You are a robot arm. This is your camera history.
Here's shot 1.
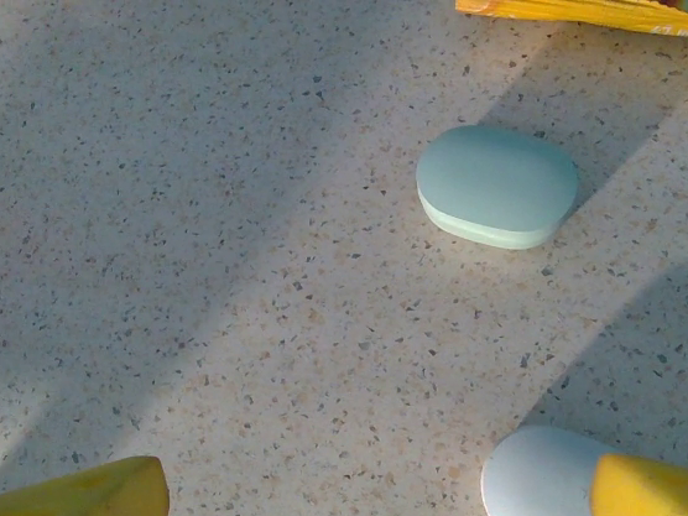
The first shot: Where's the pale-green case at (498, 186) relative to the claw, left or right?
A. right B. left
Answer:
A. right
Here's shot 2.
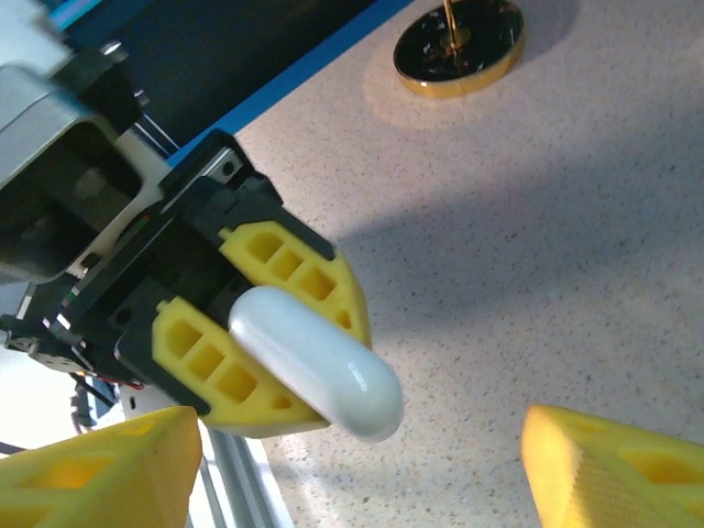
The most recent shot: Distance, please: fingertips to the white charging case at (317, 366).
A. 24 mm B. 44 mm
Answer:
A. 24 mm
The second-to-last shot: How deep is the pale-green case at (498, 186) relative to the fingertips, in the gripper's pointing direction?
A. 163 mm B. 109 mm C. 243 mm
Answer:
B. 109 mm
